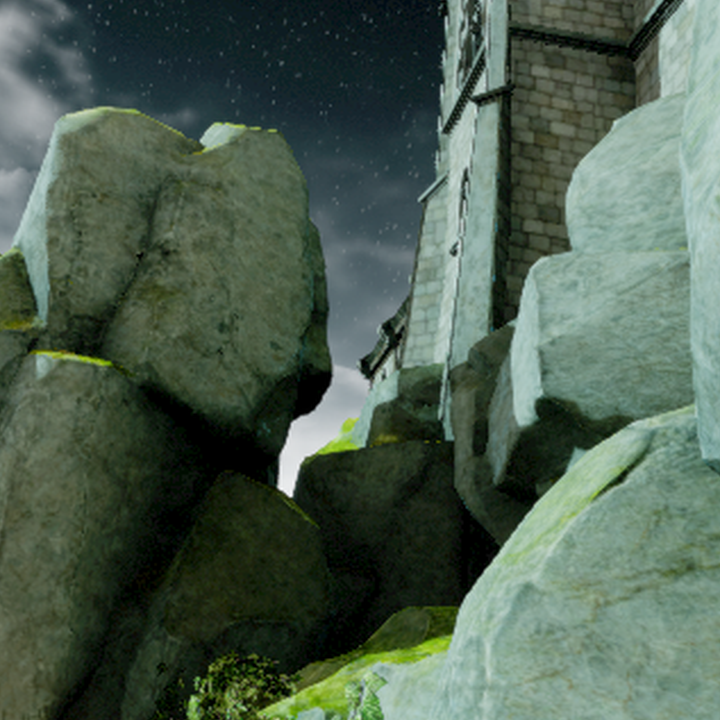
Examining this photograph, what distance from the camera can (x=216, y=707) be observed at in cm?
719

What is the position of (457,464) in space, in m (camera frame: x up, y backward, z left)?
(-1.57, -11.24, -1.42)

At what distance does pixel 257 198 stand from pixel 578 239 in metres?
4.68

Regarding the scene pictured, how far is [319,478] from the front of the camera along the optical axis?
12836 millimetres

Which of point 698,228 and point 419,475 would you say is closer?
point 698,228

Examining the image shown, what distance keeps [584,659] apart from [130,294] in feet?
25.7

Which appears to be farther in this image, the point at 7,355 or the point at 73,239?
the point at 73,239

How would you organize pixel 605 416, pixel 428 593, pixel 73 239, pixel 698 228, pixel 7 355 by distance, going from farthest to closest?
1. pixel 428 593
2. pixel 73 239
3. pixel 7 355
4. pixel 605 416
5. pixel 698 228

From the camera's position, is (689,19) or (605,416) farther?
(689,19)

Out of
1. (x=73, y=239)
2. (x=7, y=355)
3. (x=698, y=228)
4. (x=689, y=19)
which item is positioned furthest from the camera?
(x=689, y=19)

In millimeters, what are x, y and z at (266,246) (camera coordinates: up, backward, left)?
(1709, -10777, 1437)

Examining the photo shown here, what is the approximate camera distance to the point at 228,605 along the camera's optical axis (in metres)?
8.40

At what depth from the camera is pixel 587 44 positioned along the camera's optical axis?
16.8m

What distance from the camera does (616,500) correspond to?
3129 millimetres

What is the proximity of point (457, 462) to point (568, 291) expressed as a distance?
4.18 meters

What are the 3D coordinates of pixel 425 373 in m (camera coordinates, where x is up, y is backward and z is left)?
(-0.24, -13.72, -1.16)

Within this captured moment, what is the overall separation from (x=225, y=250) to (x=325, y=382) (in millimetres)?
2813

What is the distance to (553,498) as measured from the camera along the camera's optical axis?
11.5 feet

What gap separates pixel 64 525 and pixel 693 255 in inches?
282

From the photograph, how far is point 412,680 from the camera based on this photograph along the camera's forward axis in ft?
13.3

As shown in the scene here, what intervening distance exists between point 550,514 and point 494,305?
10.7 m

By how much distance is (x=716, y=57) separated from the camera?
10.1ft

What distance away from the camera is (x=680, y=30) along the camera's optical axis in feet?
49.9
